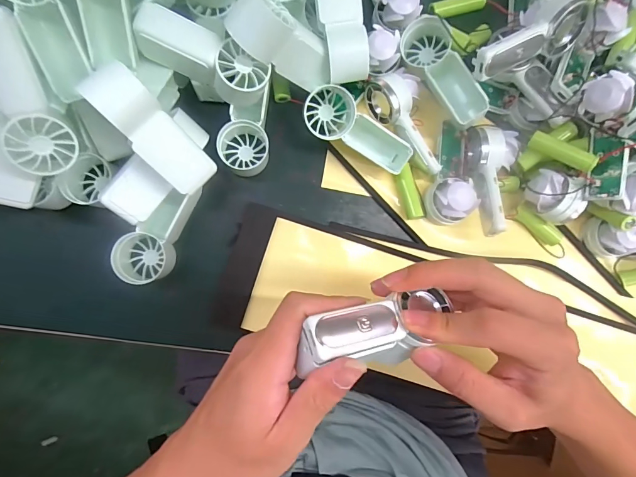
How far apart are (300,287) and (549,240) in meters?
0.227

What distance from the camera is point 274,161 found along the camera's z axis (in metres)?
0.329

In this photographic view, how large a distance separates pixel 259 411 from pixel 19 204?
228 millimetres

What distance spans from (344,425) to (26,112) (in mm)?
399

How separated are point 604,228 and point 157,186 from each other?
0.377 meters

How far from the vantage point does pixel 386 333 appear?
210 mm

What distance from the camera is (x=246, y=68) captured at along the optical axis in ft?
0.875

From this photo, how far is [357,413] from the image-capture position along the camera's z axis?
1.366 feet

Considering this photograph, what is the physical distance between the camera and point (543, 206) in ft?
1.012

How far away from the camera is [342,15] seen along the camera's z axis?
27.6 cm

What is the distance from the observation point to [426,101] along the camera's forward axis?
33.1 cm

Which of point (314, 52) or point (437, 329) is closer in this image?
point (437, 329)

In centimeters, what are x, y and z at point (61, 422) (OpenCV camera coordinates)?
(-67.0, 48.0, 96.2)

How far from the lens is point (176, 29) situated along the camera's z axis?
25.5cm

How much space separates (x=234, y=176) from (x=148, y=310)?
0.137 metres

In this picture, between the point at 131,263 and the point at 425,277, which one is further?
the point at 131,263

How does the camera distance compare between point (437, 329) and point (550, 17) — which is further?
point (550, 17)

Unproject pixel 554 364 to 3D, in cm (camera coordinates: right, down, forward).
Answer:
(12.6, 6.7, 19.6)

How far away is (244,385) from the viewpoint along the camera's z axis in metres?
0.196

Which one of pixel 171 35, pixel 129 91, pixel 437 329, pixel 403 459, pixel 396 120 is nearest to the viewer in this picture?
pixel 437 329

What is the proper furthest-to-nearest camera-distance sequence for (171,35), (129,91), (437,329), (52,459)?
(52,459) → (171,35) → (129,91) → (437,329)

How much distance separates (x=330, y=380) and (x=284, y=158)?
0.669 ft

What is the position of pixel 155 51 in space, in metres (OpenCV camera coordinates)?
(-0.120, -0.138, 0.272)
